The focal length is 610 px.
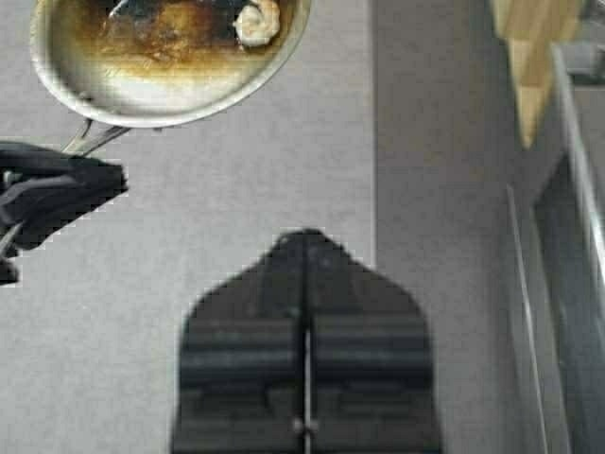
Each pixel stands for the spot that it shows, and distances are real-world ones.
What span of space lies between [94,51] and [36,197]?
0.415 ft

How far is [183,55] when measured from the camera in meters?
0.44

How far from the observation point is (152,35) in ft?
1.46

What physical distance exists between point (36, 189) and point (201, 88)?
0.13 meters

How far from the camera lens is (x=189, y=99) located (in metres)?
0.42

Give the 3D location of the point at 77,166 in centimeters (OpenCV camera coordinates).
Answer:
(-15.8, -3.0, 38.2)

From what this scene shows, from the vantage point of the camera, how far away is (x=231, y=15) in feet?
1.46

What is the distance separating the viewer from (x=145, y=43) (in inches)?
17.41

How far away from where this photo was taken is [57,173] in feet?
1.26

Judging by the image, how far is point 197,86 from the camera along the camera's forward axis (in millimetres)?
424

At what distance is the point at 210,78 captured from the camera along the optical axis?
0.43 meters

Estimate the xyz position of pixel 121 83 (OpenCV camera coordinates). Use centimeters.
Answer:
(-14.7, -9.3, 42.9)

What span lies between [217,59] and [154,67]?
0.05m

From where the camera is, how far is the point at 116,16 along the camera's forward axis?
45.0cm

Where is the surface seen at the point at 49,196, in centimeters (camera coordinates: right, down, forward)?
(-17.3, -1.2, 37.6)

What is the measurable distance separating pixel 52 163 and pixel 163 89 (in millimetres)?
91
